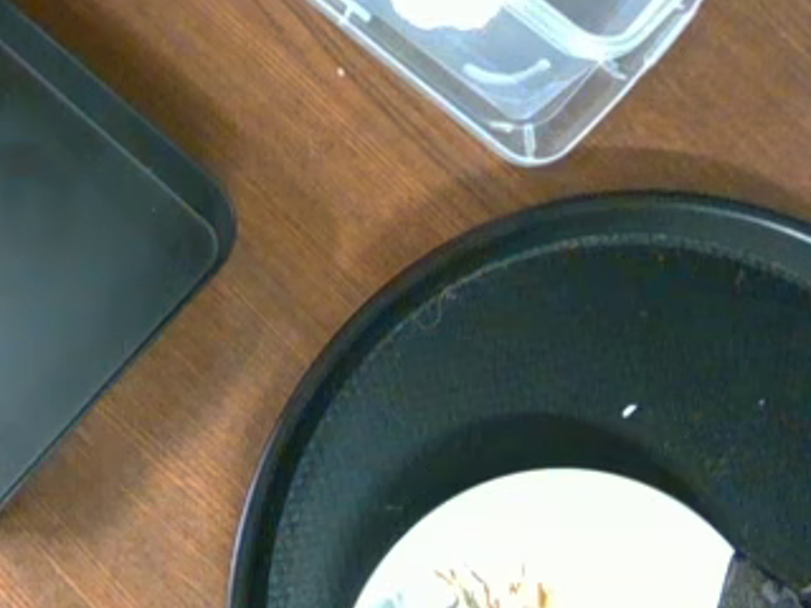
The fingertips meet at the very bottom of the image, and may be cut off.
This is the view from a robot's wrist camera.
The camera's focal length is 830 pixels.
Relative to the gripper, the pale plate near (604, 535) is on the right.
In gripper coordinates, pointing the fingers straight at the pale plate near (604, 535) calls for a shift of 117 mm to the right and 165 mm down.
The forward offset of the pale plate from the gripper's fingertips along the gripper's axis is 198 mm.
